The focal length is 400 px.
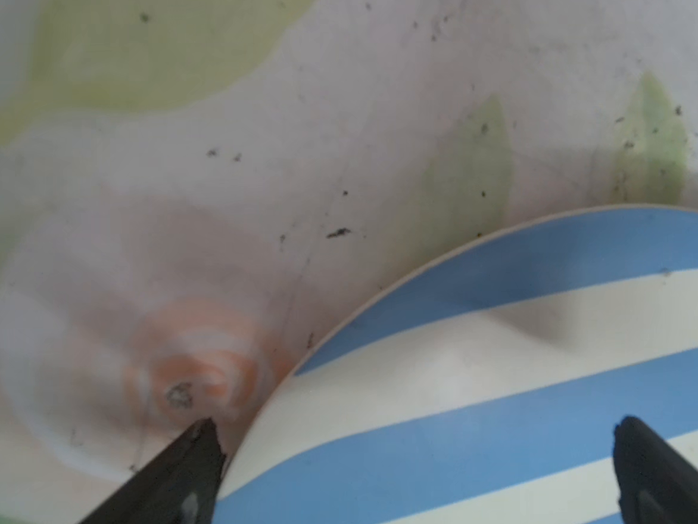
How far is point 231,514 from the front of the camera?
0.117 metres

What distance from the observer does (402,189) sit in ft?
0.289

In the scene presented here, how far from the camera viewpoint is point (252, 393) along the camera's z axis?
0.109 meters

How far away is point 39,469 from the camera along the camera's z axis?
0.114 metres

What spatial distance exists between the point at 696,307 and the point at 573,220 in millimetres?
51

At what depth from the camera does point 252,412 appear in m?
0.112

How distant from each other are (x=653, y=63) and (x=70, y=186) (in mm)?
124

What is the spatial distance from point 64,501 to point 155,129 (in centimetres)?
9.2

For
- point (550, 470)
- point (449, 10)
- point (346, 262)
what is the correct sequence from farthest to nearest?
point (550, 470) → point (346, 262) → point (449, 10)

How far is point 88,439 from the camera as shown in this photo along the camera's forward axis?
11.1 centimetres

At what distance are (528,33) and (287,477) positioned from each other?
4.57 inches

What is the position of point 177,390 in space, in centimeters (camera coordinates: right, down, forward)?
(-3.9, 2.7, 10.7)

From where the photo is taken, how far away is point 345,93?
0.259 feet

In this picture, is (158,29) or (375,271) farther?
(375,271)

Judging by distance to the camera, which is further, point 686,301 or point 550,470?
point 550,470

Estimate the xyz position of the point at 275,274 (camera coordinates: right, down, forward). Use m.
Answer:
(-0.015, 0.002, 0.096)

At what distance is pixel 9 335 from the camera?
98mm

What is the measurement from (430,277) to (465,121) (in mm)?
35

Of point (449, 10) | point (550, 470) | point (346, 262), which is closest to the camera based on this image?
point (449, 10)

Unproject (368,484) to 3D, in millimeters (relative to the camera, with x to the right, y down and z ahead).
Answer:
(7, 57, 119)

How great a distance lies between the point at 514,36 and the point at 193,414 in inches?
4.37

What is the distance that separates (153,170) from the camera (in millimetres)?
84

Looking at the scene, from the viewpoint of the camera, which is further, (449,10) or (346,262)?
(346,262)
